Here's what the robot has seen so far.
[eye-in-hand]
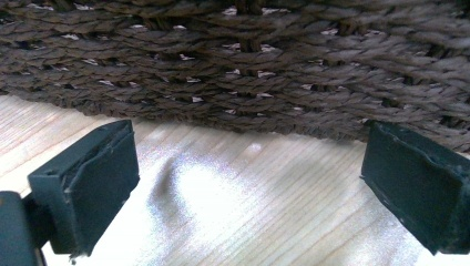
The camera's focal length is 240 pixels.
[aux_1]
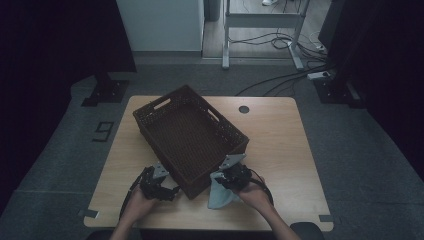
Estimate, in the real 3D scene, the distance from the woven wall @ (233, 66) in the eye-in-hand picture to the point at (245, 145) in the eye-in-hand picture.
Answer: roughly 4.5 cm
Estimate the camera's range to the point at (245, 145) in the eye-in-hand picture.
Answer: roughly 11.6 cm
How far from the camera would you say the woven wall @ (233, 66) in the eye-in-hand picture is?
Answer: roughly 8.3 cm
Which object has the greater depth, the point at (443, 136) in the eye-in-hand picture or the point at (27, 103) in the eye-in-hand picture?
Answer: the point at (27, 103) in the eye-in-hand picture
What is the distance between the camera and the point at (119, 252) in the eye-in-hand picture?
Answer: roughly 10.1 cm
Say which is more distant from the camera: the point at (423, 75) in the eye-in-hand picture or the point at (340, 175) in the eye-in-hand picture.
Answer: the point at (340, 175) in the eye-in-hand picture
